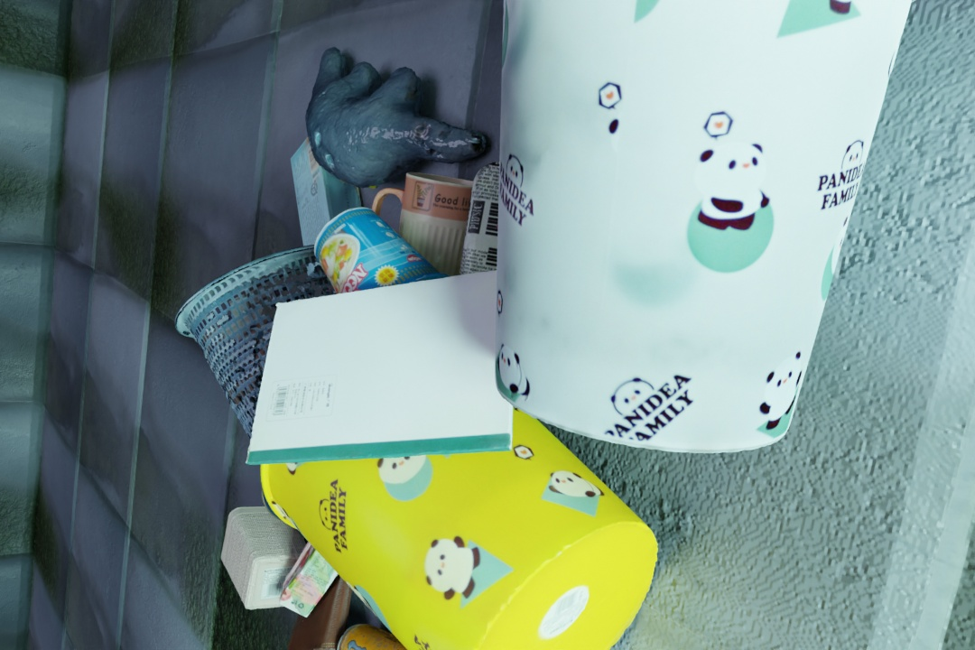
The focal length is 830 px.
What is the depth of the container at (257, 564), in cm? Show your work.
Edge pixels: (262, 506), (262, 609)
Real size ~ 13.5 cm
Apparent size = 609 - 506 = 103 px
Distance = focal length * real size / apparent size = 830 * 13.5 / 103 = 108.8 cm
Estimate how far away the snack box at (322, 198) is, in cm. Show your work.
Edge pixels: (304, 139), (358, 207)
Real size ~ 10.7 cm
Apparent size = sqrt((358 - 304)**2 + (207 - 139)**2) = 87 px
Distance = focal length * real size / apparent size = 830 * 10.7 / 87 = 102.1 cm
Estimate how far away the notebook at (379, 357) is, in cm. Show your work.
Edge pixels: (255, 409), (512, 409)
Real size ~ 19.7 cm
Apparent size = 512 - 255 = 257 px
Distance = focal length * real size / apparent size = 830 * 19.7 / 257 = 63.6 cm
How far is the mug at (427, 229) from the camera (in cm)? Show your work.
Edge pixels: (441, 175), (441, 272)
Real size ~ 9.4 cm
Apparent size = 272 - 175 = 97 px
Distance = focal length * real size / apparent size = 830 * 9.4 / 97 = 80.4 cm
